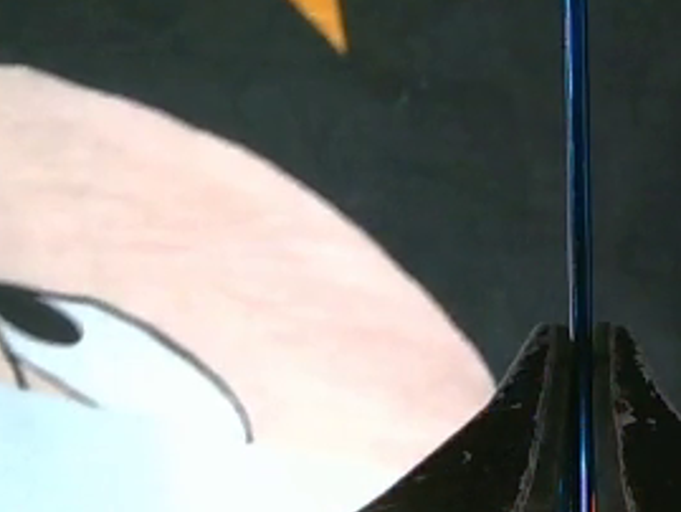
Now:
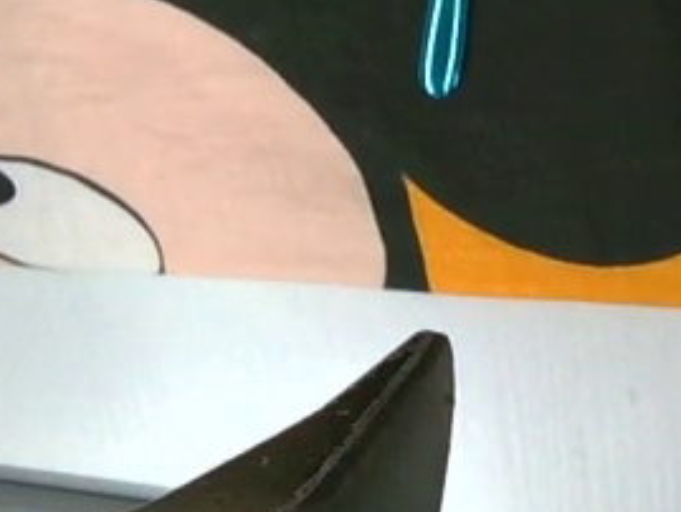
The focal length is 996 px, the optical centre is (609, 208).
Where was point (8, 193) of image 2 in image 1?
[75, 336]
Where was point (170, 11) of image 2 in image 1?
[246, 156]
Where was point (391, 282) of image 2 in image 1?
hidden
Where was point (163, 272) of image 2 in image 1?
[249, 442]
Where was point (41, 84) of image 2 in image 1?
[100, 223]
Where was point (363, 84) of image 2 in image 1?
[496, 277]
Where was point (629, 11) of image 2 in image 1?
out of view
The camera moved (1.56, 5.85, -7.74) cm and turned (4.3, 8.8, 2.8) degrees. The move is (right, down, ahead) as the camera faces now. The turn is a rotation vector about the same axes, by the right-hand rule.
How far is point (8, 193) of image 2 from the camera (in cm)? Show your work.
In image 1: (75, 336)
Lens distortion: too large to triangulate
Estimated depth: about 28.8 cm
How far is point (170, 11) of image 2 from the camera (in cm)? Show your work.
In image 1: (246, 156)
Lens distortion: small
With the camera's turn undone = (246, 156) rotated by (-4.3, -8.8, -2.8) degrees = (61, 253)
Shift in y = 253 - 11 = 242 px
Pixels from centre = 253 - 208 = 45 px
Depth = (focal length * move down - pixels from centre * move ahead) / shift = (996 * 5.85 - 45 * (-7.74)) / 242 = (5826.6 - (-348.3)) / 242 = 6174.9 / 242 = 25.5 cm
